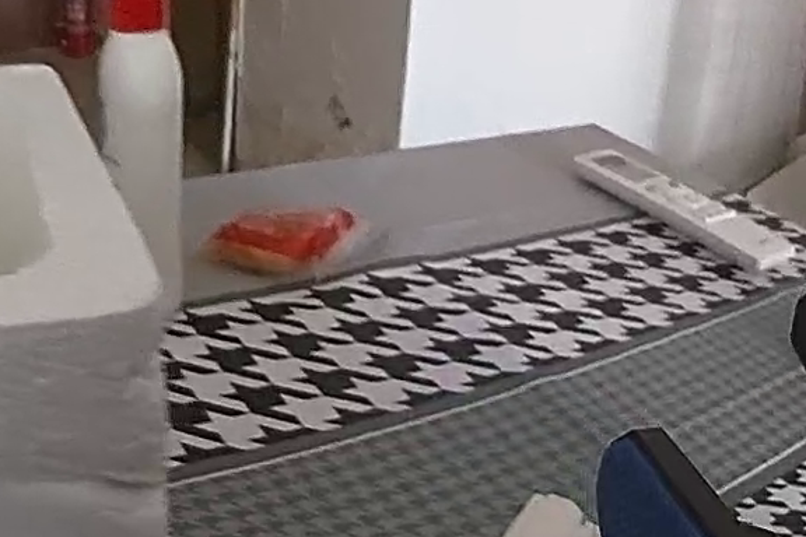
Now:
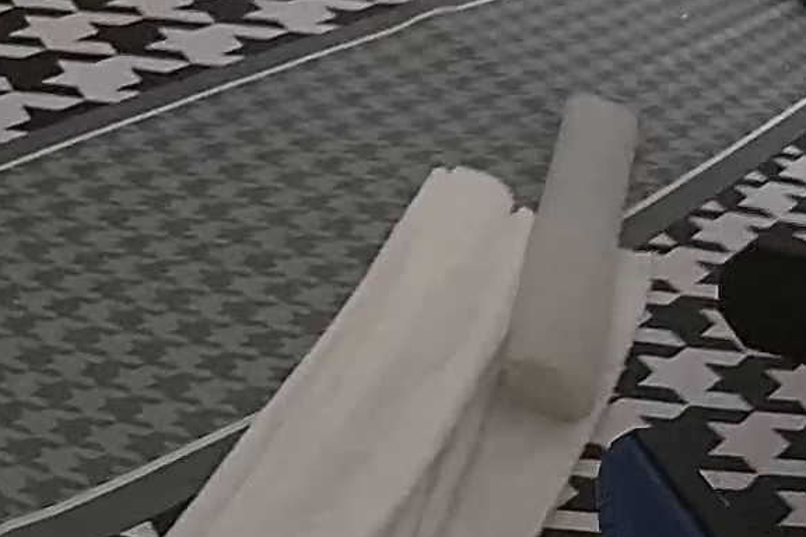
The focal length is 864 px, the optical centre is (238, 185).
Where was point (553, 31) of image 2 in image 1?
[624, 396]
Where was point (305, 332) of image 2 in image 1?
out of view
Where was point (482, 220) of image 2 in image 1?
[563, 527]
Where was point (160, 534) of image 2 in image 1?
out of view
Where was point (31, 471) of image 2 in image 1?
out of view
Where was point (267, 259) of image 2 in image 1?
out of view
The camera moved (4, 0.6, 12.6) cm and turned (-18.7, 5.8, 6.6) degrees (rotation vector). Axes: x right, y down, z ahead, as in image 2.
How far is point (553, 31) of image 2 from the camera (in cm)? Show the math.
Same point in image 1: (624, 396)
Lens distortion: too large to triangulate
Depth by eye ≈ 27.9 cm
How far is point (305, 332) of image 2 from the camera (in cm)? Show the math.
Same point in image 1: out of view, so can't triangulate
Depth by eye ≈ 18.8 cm
